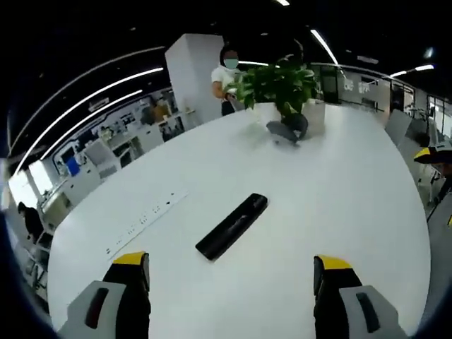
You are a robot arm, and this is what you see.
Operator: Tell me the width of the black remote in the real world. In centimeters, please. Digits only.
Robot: 4.0
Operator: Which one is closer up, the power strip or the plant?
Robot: power strip
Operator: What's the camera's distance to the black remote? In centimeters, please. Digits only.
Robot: 23.9
